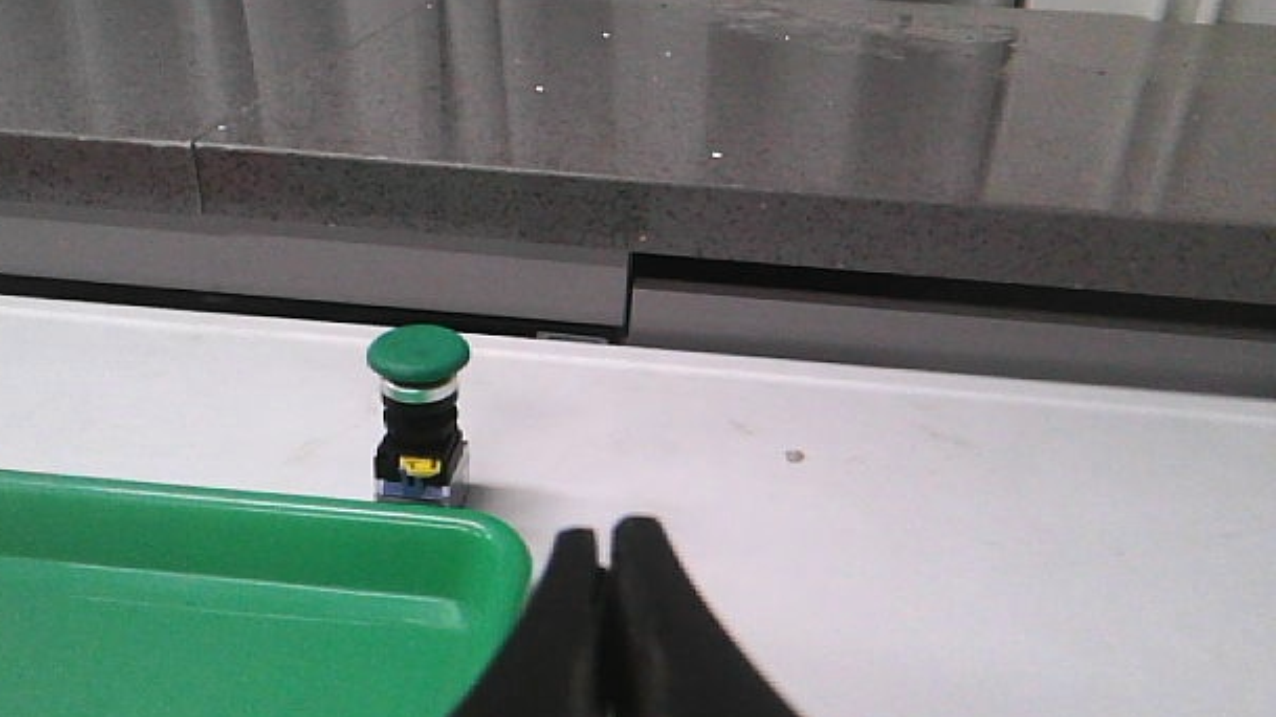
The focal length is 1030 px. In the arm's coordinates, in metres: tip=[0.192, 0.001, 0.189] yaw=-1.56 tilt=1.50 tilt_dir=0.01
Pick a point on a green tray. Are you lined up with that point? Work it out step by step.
Green tray: at (174, 663)
Where the gripper would land, going straight down: below the picture
Gap right in the picture ≈ -0.135 m
Gap up in the picture ≈ 0.169 m
Picture right, in the arm's axes = (cos(yaw), sin(yaw)) = (cos(-1.56), sin(-1.56)) = (0.011, -1.000)
Picture up, in the arm's axes = (-sin(yaw), cos(yaw)) = (1.000, 0.011)
Move = gap right × picture right + gap up × picture up = -0.135 × (0.011, -1.000) + 0.169 × (1.000, 0.011) = (0.168, 0.137) m
Goal = tip + move = (0.192, 0.001) + (0.168, 0.137) = (0.360, 0.138) m
Distance to move = √(0.168² + 0.137²) = 0.217 m
Lined up (within 0.02 m)? 0.217 ≥ 0.02, so no
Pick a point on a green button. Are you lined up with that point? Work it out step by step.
Green button: at (411, 355)
Where the gripper would land, going straight down: below the picture
Gap right in the picture ≈ -0.070 m
Gap up in the picture ≈ 0.249 m
Picture right, in the arm's axes = (cos(yaw), sin(yaw)) = (cos(-1.56), sin(-1.56)) = (0.011, -1.000)
Picture up, in the arm's axes = (-sin(yaw), cos(yaw)) = (1.000, 0.011)
Move = gap right × picture right + gap up × picture up = -0.070 × (0.011, -1.000) + 0.249 × (1.000, 0.011) = (0.248, 0.073) m
Goal = tip + move = (0.192, 0.001) + (0.248, 0.073) = (0.440, 0.074) m
Distance to move = √(0.248² + 0.073²) = 0.259 m
Lined up (within 0.02 m)? 0.259 ≥ 0.02, so no
